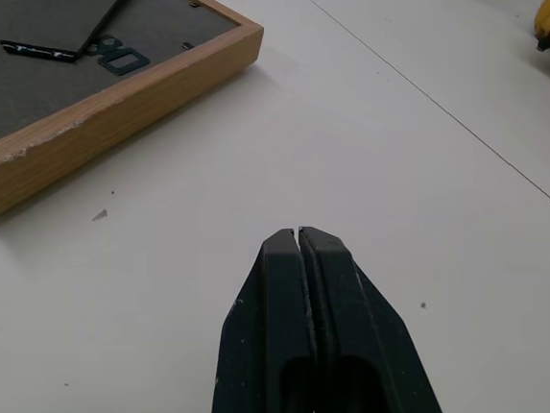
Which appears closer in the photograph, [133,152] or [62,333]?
[62,333]

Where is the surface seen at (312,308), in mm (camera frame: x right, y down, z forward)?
(7, 18, 68)

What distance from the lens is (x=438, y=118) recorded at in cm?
24.1

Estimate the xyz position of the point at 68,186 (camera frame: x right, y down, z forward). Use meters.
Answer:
(-0.080, -0.008, 0.143)

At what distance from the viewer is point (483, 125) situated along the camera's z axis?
9.82 inches

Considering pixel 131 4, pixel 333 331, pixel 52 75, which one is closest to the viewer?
pixel 333 331

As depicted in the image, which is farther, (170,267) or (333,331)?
(170,267)

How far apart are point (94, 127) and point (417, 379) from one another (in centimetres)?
13.8

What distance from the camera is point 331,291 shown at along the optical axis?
0.222 feet

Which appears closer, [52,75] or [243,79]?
[52,75]

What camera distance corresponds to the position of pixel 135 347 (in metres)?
0.114

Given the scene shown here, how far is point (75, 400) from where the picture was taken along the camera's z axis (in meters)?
0.102

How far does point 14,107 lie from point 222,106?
3.67 inches

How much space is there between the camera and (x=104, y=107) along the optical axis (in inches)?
5.67

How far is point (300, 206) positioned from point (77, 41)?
4.84 inches

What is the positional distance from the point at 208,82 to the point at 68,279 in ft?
0.395

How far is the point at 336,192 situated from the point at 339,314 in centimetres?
11.8

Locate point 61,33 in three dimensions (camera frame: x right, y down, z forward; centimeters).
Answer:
(-9.5, -7.8, 16.4)

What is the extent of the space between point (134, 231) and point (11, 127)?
0.184 ft

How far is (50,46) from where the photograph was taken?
15.7cm

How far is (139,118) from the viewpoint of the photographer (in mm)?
164

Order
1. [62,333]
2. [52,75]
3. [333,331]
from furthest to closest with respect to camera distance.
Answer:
1. [52,75]
2. [62,333]
3. [333,331]

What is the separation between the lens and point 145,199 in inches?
5.85
